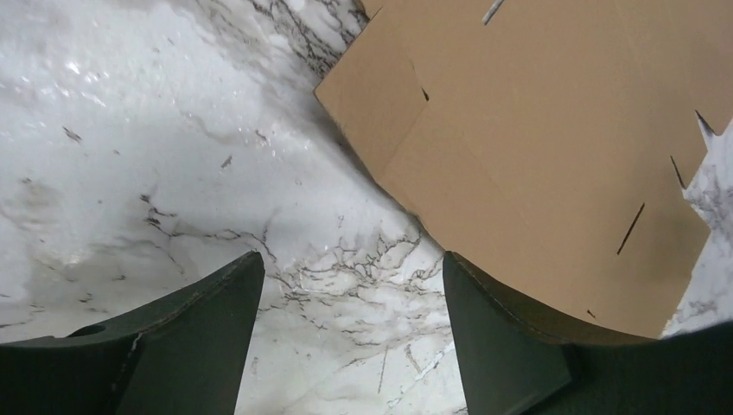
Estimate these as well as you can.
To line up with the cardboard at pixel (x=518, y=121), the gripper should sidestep right.
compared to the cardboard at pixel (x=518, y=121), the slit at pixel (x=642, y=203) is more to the right in this shot.
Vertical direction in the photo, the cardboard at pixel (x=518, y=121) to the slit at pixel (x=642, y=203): down.
